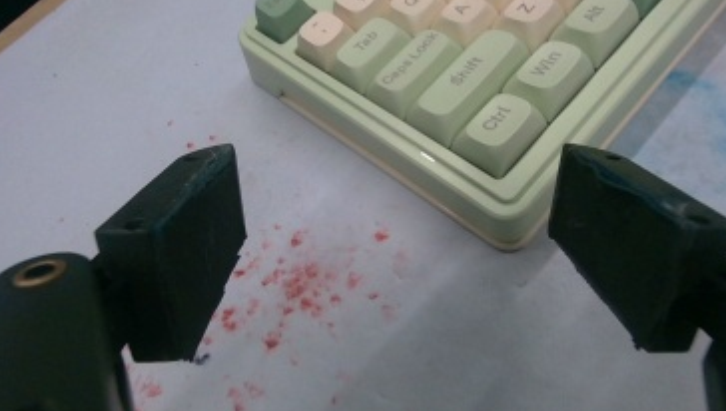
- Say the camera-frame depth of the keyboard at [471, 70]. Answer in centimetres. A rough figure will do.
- 13 centimetres
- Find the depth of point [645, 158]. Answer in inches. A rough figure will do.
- 5 inches
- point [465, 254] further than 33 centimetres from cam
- no
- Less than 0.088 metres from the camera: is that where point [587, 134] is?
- no
